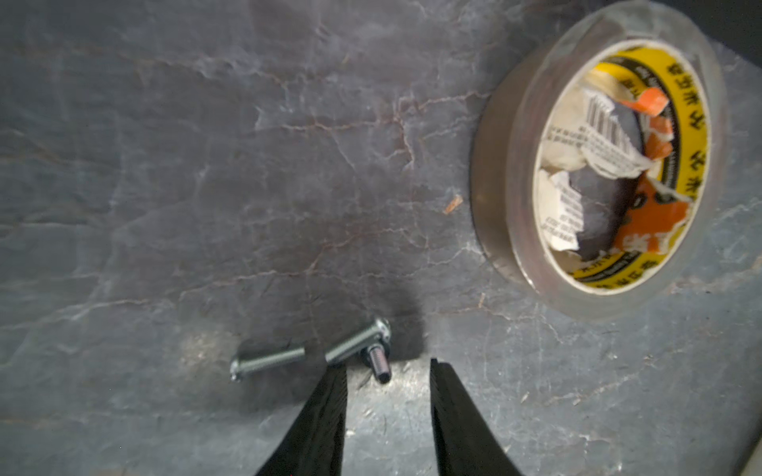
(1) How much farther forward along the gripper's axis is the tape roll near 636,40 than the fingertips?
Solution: Roughly 3.7 centimetres.
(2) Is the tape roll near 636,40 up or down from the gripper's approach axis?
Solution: Up.
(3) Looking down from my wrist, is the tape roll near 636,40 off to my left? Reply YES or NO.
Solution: NO.
